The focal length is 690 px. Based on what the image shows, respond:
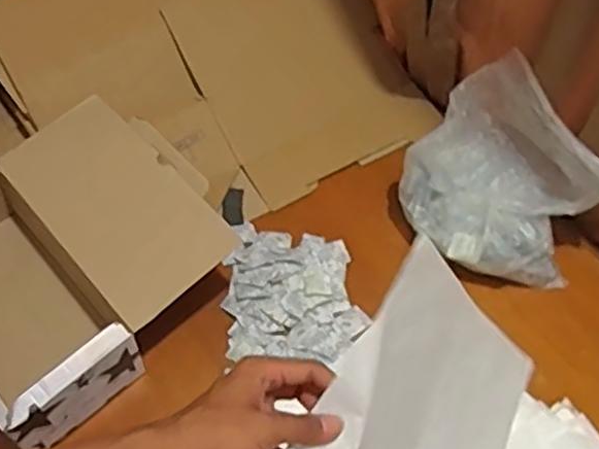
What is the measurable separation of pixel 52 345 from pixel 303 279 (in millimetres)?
302

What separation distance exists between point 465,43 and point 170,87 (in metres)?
0.371

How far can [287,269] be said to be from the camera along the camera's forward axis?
80.0cm

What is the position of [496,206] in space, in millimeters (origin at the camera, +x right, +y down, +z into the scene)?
(212, -20, 785)

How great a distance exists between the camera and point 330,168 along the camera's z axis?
894 millimetres

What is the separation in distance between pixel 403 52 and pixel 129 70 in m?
0.372

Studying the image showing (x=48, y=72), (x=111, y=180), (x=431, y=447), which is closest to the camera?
(x=431, y=447)

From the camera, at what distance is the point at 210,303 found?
793mm

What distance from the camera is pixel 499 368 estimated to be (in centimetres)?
60.8

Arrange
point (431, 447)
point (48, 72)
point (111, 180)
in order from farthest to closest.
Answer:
point (48, 72) → point (111, 180) → point (431, 447)

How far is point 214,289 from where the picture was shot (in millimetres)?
804

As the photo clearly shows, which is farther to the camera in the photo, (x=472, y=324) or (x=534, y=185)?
(x=534, y=185)

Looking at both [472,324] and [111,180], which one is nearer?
[472,324]

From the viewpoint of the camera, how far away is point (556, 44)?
2.439 feet

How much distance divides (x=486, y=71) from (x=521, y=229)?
178 mm

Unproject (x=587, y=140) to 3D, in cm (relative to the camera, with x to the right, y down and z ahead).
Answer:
(29.8, -8.9, 76.5)

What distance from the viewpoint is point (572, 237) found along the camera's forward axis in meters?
0.857

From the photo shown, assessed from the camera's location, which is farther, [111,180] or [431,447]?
[111,180]

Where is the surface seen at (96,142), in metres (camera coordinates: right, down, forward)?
(-0.232, -0.094, 0.771)

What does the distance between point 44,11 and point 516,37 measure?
23.50 inches

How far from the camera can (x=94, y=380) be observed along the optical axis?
26.43 inches

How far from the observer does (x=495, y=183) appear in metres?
0.790

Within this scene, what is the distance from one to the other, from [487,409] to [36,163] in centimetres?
53.8
